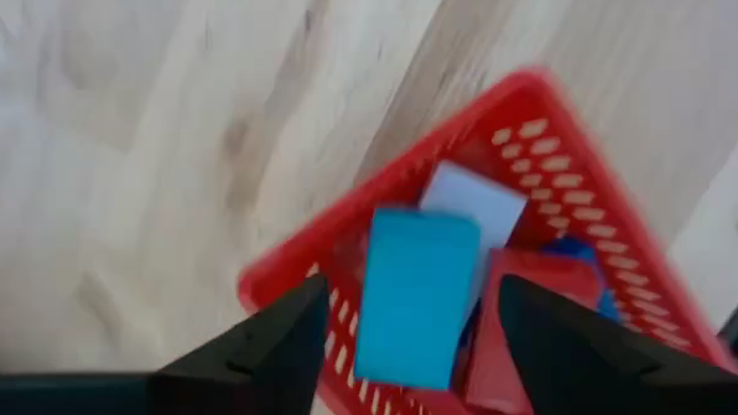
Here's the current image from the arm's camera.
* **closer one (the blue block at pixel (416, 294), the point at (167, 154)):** The blue block at pixel (416, 294).
